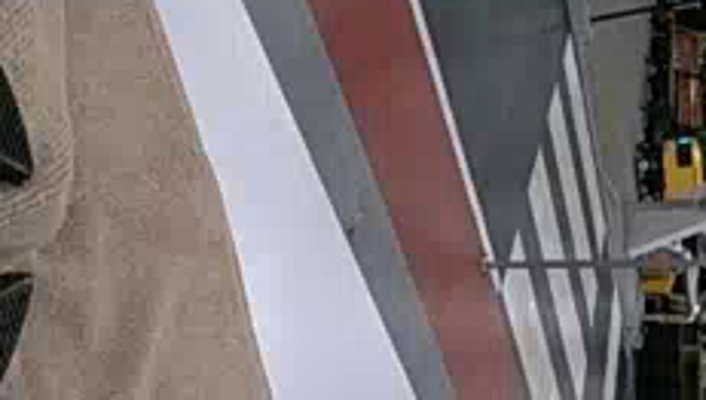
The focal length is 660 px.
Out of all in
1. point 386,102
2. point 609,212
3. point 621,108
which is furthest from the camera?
point 621,108

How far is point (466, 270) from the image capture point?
10.984ft

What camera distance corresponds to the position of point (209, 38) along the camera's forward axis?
16.33 inches

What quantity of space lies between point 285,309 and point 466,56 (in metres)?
3.268

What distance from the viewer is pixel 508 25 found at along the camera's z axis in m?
4.424

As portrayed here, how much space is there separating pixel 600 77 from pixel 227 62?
25.209 ft

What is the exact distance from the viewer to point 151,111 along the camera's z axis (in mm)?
331

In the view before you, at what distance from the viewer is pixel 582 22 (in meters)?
6.628

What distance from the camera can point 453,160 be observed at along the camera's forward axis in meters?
3.302

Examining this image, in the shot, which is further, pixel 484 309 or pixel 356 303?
pixel 484 309

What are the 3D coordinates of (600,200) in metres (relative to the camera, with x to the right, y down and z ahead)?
(2.450, 0.008, 7.089)

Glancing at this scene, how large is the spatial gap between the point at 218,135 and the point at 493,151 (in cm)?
360.9

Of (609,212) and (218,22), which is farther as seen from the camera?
(609,212)

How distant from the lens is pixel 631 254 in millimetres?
7200

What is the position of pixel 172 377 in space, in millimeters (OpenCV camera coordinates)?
(-85, 84, 302)

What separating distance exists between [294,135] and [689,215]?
7.331 m

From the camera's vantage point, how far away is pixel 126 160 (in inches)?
12.54

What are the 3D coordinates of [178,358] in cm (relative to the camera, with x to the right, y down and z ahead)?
(-8.4, 7.6, 30.7)

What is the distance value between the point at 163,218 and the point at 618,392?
806.4 centimetres

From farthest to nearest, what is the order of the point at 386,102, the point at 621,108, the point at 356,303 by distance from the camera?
the point at 621,108
the point at 386,102
the point at 356,303

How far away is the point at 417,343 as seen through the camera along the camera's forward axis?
274.4 centimetres

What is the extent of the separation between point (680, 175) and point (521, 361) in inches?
217.00

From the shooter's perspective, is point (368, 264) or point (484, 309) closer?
point (368, 264)
